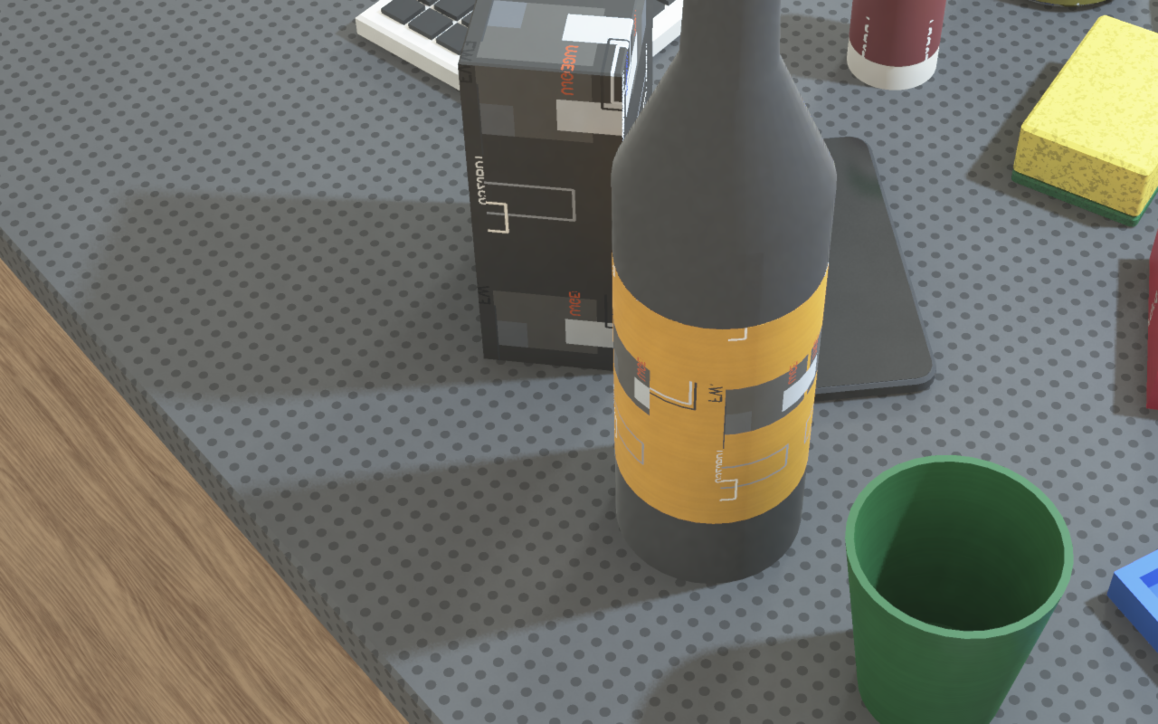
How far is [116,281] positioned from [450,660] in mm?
261

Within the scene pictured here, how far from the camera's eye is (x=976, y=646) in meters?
0.65

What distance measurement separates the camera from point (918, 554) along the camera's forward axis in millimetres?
727

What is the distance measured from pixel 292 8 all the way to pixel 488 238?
0.28 meters

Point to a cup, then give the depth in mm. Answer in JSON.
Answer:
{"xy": [952, 576], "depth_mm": 734}

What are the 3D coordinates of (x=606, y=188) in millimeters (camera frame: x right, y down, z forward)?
(11, -68, 764)

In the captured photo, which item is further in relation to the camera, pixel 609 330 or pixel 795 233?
pixel 609 330

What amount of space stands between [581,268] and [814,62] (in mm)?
241

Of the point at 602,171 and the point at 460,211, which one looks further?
the point at 460,211

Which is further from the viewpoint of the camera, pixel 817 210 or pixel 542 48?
pixel 542 48

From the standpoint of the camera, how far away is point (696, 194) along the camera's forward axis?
0.62m

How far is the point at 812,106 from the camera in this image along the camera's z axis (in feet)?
3.14

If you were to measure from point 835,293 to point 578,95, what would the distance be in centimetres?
18.8

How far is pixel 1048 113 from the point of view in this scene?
2.944 feet

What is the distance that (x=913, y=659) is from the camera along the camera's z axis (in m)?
0.67

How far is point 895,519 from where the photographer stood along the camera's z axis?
27.95 inches

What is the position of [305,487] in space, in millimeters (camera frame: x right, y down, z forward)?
(-114, 52, 808)

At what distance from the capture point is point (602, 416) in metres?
0.83
